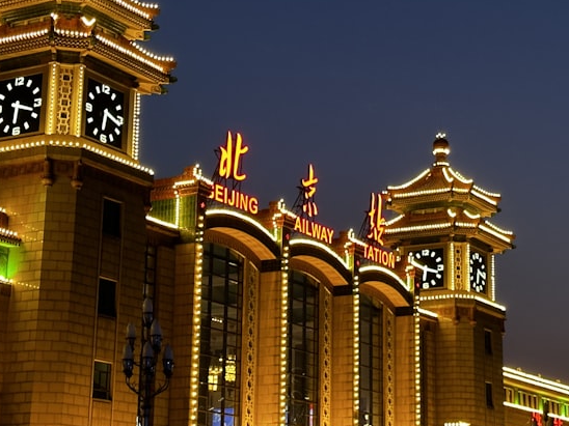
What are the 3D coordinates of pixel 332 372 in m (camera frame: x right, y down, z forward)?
(2.72, 8.97, 75.82)

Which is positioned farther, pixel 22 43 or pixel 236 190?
pixel 236 190

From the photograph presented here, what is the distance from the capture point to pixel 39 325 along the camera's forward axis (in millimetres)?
54027

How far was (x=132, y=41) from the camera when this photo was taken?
202 ft

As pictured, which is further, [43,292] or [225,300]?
[225,300]

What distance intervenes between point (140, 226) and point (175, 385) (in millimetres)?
8159

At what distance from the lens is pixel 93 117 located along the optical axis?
5839 cm

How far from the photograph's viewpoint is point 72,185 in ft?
183

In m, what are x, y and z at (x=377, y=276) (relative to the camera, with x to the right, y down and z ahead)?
(5.44, 3.71, 78.72)

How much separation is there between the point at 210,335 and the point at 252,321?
11.3 feet

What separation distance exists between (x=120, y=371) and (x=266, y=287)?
14.7 meters

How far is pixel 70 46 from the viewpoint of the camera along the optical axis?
57011 millimetres

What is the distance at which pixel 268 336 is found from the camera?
69.4 metres

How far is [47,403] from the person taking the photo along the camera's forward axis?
175ft

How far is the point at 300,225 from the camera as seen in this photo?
72.7 metres

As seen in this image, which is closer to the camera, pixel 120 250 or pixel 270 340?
pixel 120 250

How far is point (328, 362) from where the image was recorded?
75.5 meters

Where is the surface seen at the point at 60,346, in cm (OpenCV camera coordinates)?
(-889, 531, 5391)

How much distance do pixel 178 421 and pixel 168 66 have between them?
53.8ft

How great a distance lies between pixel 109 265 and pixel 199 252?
758 cm

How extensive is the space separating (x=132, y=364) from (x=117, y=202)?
25.6 meters
